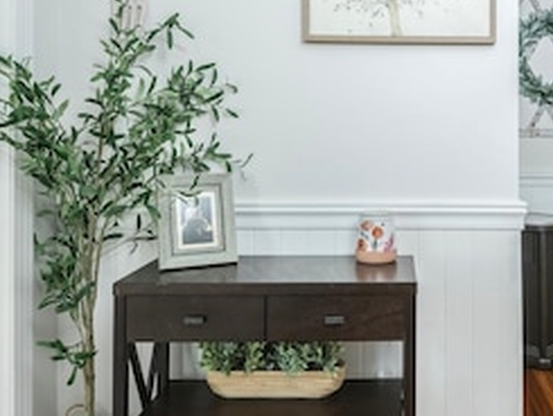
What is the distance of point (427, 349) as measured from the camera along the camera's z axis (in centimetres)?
232

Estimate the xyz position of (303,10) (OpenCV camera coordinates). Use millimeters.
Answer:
(91, -648, 2222)

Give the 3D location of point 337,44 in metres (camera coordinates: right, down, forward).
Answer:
(0.20, -0.54, 2.23)

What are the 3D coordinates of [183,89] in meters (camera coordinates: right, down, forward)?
(-0.26, -0.36, 2.09)

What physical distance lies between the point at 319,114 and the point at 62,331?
1.10m

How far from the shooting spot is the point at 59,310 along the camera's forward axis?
2.22m

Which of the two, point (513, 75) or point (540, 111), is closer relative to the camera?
point (513, 75)

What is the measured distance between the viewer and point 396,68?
87.1 inches

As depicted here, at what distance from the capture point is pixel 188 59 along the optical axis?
232cm

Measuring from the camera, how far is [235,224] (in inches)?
91.0

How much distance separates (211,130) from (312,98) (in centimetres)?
35

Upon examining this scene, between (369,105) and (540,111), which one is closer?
(369,105)

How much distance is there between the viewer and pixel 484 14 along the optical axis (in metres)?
2.12

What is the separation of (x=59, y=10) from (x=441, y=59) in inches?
49.8

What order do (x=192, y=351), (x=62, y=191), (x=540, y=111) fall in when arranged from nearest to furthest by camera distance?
(x=62, y=191), (x=192, y=351), (x=540, y=111)

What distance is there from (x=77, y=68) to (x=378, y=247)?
1150mm

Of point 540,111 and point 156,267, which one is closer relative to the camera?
point 156,267

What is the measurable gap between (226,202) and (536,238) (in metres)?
1.93

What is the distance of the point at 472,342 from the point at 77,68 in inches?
62.3

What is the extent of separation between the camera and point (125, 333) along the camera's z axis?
2.02 m

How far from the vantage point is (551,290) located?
3.45m

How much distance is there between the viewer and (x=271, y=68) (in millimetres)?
2283

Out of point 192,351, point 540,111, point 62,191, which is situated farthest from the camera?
point 540,111
